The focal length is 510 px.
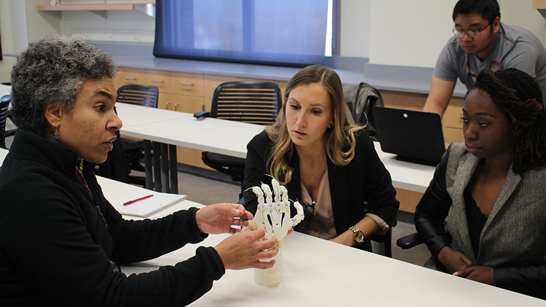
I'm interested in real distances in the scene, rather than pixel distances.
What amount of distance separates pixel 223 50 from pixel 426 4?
7.68 ft

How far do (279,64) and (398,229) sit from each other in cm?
222

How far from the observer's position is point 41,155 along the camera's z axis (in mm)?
1082

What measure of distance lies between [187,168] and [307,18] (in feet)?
5.90

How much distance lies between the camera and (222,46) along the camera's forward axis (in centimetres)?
544

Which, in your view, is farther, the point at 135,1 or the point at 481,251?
the point at 135,1

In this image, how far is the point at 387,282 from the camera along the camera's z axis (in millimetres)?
1363

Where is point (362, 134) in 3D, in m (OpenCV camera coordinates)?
(0.34, -0.07, 1.96)

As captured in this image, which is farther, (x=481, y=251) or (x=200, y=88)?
(x=200, y=88)

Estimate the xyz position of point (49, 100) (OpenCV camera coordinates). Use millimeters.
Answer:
(-469, -111, 1076)

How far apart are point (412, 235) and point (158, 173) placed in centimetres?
193

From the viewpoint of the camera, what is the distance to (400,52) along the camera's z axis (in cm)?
398

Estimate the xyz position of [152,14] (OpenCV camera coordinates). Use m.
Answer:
(-1.39, -1.60, 5.91)

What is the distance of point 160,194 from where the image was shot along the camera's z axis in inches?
78.4

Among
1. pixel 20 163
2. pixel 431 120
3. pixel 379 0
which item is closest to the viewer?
pixel 20 163

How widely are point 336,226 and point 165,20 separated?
14.7 ft

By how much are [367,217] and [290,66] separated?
322 centimetres

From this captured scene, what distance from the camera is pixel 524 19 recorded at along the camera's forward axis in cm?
349

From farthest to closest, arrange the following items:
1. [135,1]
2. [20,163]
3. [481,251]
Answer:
[135,1] > [481,251] > [20,163]

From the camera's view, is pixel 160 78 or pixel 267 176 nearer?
pixel 267 176

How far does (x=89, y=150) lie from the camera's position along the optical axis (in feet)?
3.80

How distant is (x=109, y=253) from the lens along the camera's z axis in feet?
4.30

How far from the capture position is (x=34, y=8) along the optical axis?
21.7 ft
